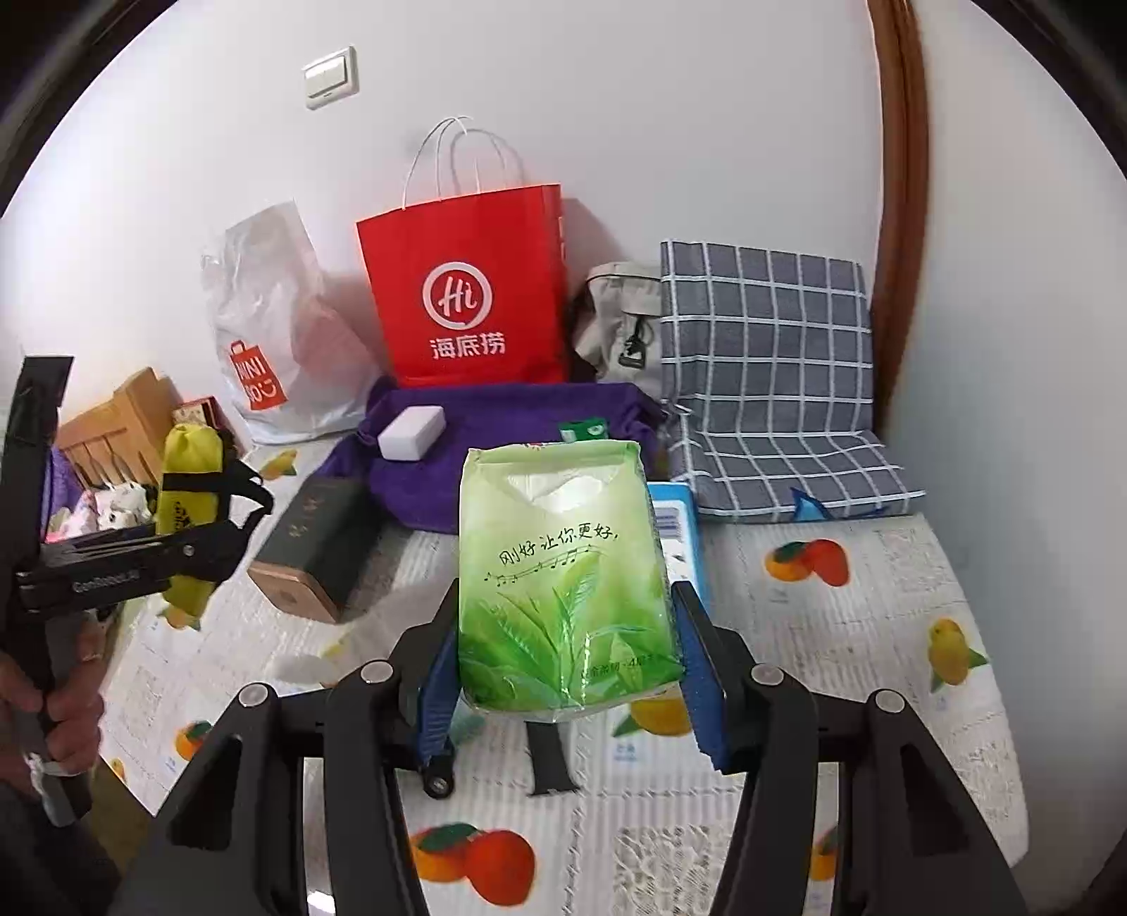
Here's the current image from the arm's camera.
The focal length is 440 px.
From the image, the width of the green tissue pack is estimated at 5.0 cm.
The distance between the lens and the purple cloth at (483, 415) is 52.8 cm.
